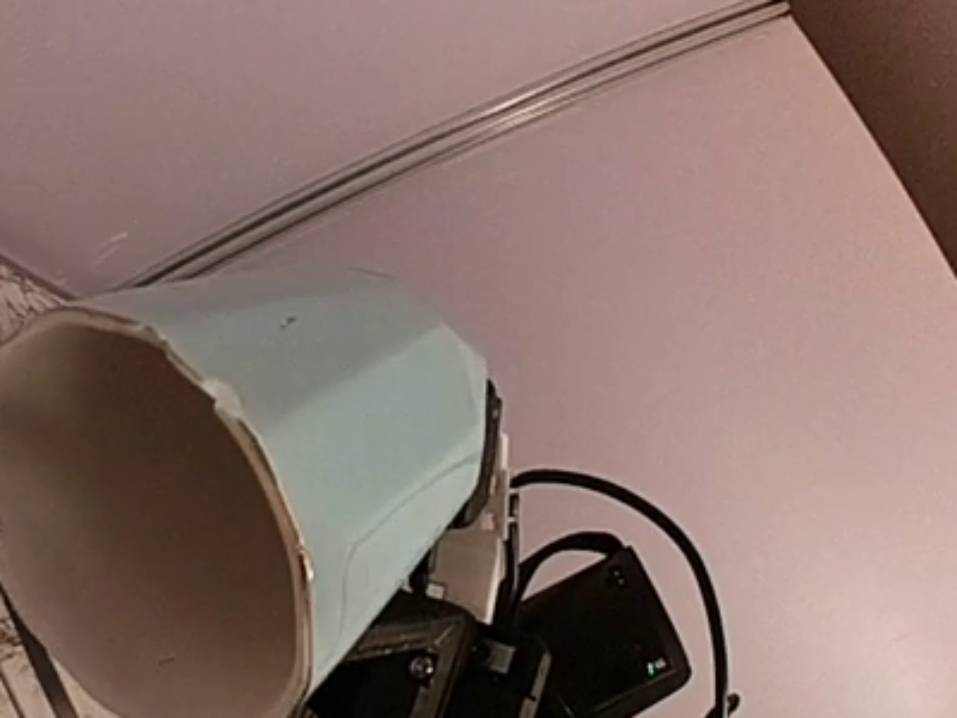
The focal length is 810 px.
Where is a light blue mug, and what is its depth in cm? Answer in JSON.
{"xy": [190, 585], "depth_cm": 14.9}
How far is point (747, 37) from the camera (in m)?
0.89
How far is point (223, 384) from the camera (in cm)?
11.4
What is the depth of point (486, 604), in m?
0.26
